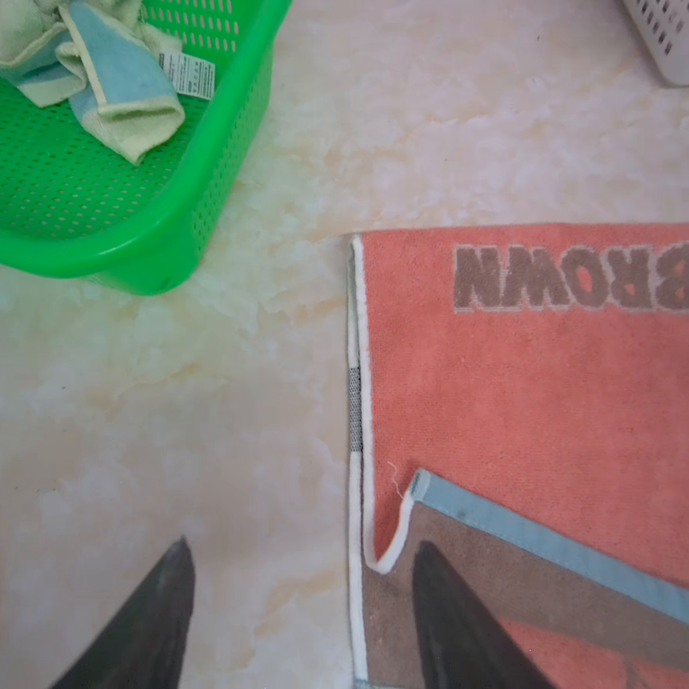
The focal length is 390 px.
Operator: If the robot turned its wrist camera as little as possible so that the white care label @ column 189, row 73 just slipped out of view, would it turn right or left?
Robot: Right.
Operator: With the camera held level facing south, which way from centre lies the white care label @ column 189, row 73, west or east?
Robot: East.
